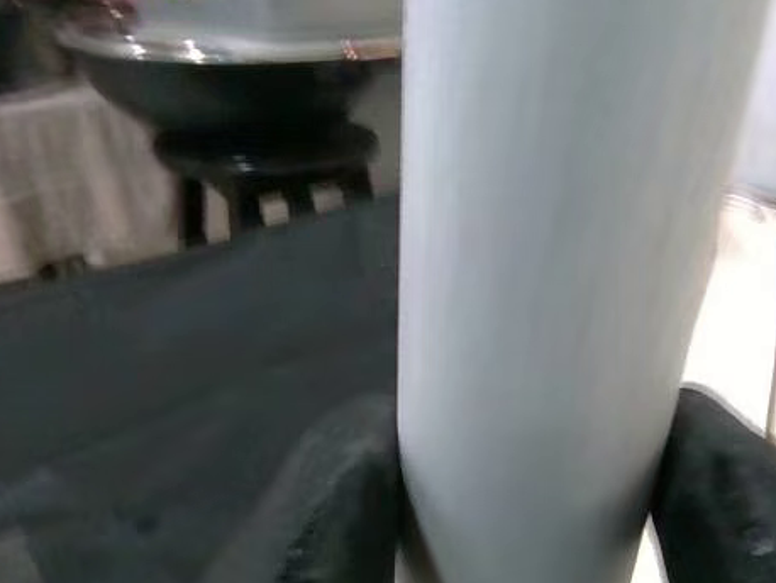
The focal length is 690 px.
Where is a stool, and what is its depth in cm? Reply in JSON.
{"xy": [280, 172], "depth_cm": 74.6}
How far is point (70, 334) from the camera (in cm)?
34.9
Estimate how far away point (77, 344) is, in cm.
34.1
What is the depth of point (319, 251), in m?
0.451
